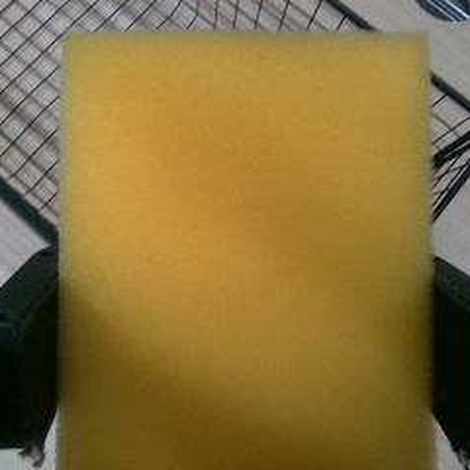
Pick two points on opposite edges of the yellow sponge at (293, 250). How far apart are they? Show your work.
True size ≈ 6.6 cm
Edges: (61, 250), (429, 250)
Size in the image = 429 − 61 = 368 px
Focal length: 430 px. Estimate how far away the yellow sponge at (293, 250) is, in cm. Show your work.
Depth = focal length × true size / size in the image = 430 × 6.6 / 368 = 7.7 cm
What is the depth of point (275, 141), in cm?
7.5
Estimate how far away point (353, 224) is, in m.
0.075
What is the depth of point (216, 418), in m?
0.075
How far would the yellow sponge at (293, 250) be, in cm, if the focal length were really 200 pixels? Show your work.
Depth = focal length × true size / size in the image = 200 × 6.6 / 368 = 3.6 cm
